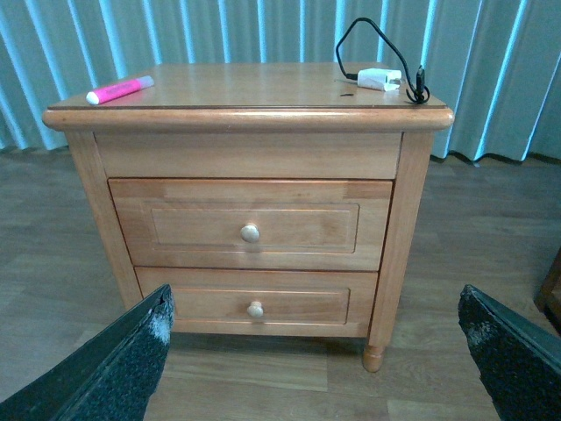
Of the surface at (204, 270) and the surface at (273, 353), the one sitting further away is the surface at (273, 353).
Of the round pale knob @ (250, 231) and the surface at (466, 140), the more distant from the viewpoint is the surface at (466, 140).
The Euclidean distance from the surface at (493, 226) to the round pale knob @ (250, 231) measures 90.4cm.
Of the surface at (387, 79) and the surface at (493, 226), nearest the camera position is the surface at (387, 79).
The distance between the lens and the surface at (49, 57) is 141.9cm.
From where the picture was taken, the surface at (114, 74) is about 142.0cm away.
